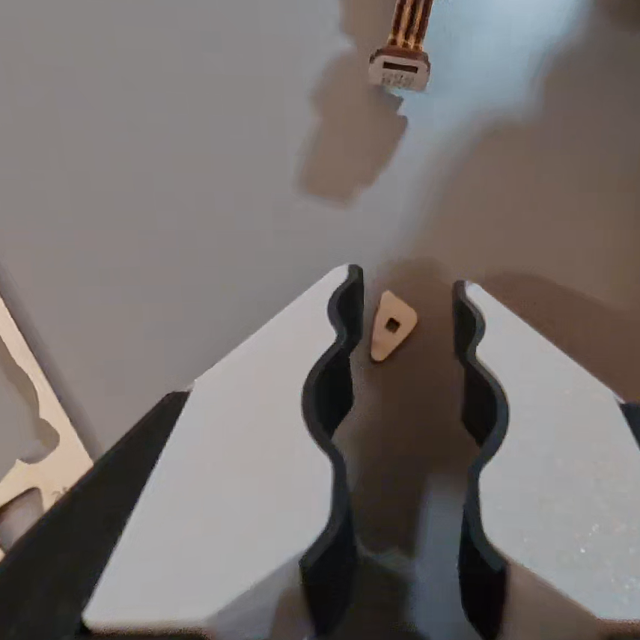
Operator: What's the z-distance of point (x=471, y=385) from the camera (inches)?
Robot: 4.2
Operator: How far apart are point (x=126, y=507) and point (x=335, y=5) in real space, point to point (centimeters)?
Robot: 15.7
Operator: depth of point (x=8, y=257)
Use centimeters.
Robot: 16.1
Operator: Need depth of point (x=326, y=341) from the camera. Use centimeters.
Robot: 10.8
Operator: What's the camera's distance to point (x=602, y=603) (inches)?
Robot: 2.4
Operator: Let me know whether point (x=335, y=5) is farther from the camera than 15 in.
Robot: No.
